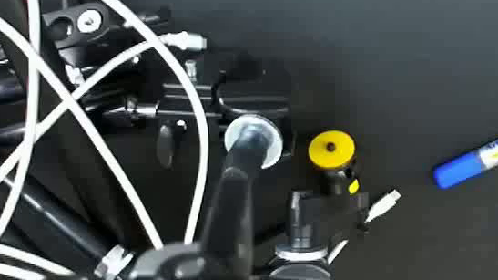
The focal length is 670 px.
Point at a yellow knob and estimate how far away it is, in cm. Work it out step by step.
Pixel: (331, 146)
Opposite edges: (308, 150), (354, 150)
Size in pixels = 354 - 308 = 46 px
True size ≈ 3.4 cm
Depth = focal length · true size / size in pixels = 670 · 3.4 / 46 = 49.5 cm
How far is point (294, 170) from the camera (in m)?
0.538
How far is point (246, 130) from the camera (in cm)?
39.9
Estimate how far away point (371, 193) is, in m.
0.557
